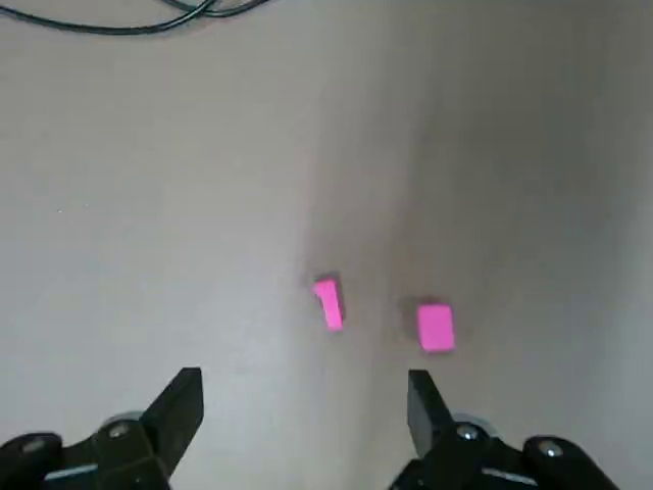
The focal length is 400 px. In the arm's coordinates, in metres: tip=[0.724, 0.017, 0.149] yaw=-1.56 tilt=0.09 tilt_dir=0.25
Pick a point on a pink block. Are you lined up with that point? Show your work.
Pink block: pixel (434, 316)
Where the gripper would land: (324, 311)
Offset right in the image: about 0.081 m
Offset up in the image: about -0.003 m
Image right, in the arm's axes = (cos(yaw), sin(yaw)) = (cos(-1.56), sin(-1.56)) = (0.011, -1.000)
Image up, in the arm's axes = (-sin(yaw), cos(yaw)) = (1.000, 0.011)
Move = offset right * image right + offset up * image up = 0.081 * (0.011, -1.000) + (-0.003) * (1.000, 0.011) = (-0.002, -0.081) m
Target = tip + move = (0.724, 0.017) + (-0.002, -0.081) = (0.722, -0.064) m
Distance to move = sqrt((-0.002)^2 + (-0.081)^2) = 0.081 m
Lined up (within 0.02 m)? 0.081 >= 0.02, so no
